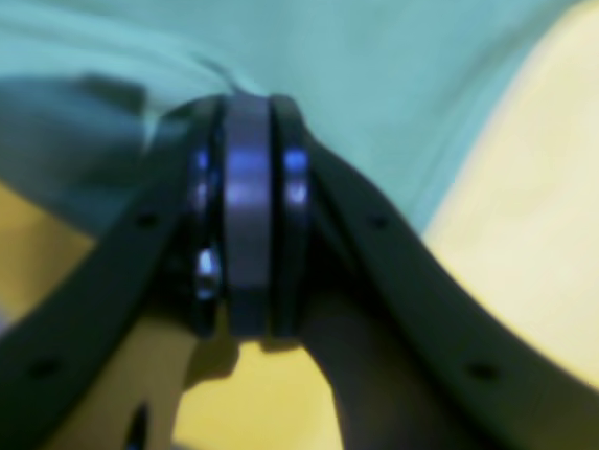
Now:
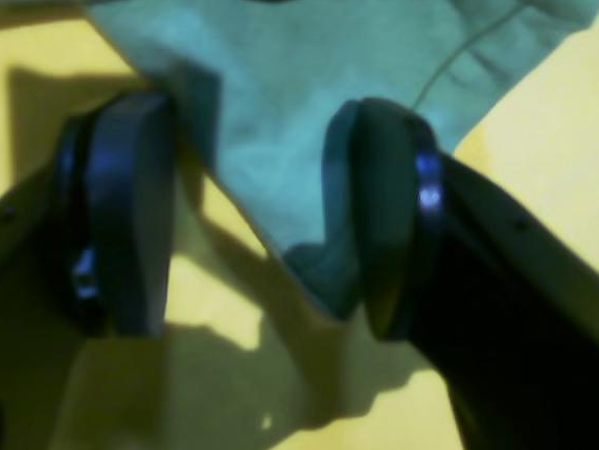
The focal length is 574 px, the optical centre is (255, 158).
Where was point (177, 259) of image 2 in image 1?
hidden
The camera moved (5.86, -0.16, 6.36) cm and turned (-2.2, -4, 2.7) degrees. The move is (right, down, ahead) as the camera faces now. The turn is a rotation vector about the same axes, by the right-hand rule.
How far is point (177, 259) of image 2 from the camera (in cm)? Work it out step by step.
In image 1: hidden, so can't triangulate
Depth ≈ 13.6 cm
